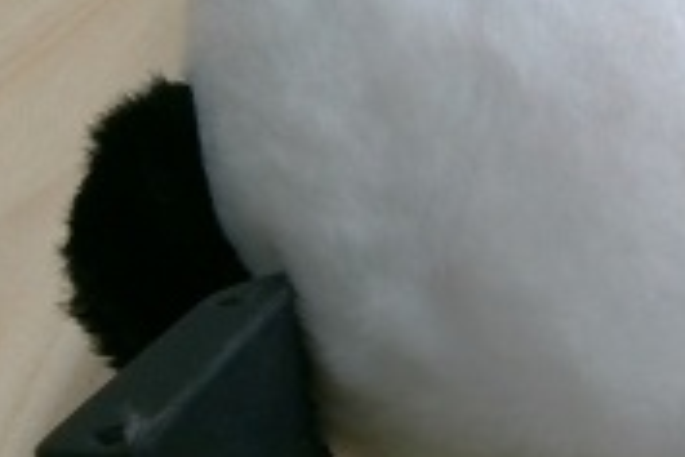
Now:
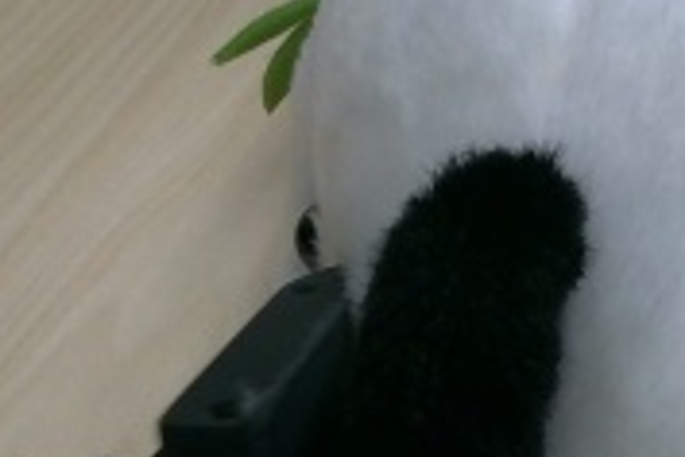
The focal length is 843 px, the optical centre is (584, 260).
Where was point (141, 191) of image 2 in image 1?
[12, 39]
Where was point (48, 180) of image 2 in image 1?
out of view
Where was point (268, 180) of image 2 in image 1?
[168, 34]
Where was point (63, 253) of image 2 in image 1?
out of view
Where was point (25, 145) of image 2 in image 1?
out of view
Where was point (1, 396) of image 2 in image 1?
out of view
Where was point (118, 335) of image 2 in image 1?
out of view
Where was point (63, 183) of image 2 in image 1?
out of view
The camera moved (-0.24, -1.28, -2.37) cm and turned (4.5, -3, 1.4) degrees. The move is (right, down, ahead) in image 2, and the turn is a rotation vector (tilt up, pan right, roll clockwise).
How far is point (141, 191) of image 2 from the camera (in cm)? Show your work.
In image 1: (12, 39)
Lens distortion: too large to triangulate
Depth ≈ 21.8 cm
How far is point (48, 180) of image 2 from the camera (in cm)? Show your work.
In image 1: out of view, so can't triangulate
Depth ≈ 21.6 cm
